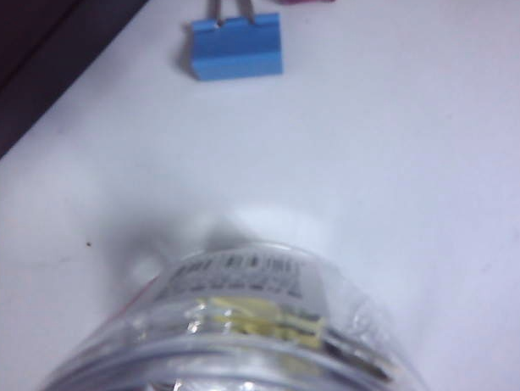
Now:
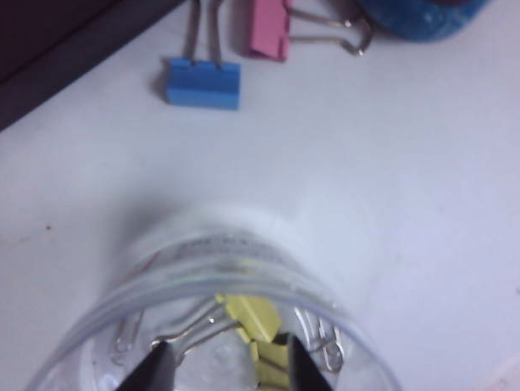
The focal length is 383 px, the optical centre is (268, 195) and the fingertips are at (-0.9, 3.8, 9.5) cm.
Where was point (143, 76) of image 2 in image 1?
[164, 51]
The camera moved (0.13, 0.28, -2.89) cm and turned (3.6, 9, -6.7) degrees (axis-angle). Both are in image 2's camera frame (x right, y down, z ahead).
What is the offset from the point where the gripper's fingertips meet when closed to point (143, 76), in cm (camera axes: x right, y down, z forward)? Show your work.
Match in image 1: (164, 51)
Lens distortion: small
Corrected for the turn = (164, 51) rotated by (-3.6, -9, 6.7) degrees = (117, 56)
Shift in x = 117 − 143 = -26 px
Pixels from centre = 117 − 268 = -151 px
Depth = (focal length × move right − pixels from centre × move ahead) / shift = (383 × 0.13 − (-151) × (-2.89)) / (-26) = (49.79 − 436.39) / (-26) = -386.6 / (-26) = 14.9 cm
Right of the camera = (x − centre x) × depth / focal length = (143 − 268) × 14.9 / 383 = -4.9 cm
Down from the camera = (y − centre y) × depth / focal length = (76 − 195) × 14.9 / 383 = -4.6 cm
Offset = (right, down, depth) − fingertips = (-4.9, -4.6, 14.9) − (-0.9, 3.8, 9.5) = (-4.0, -8.4, 5.4) cm
Would closing now pinch that exact spot? no
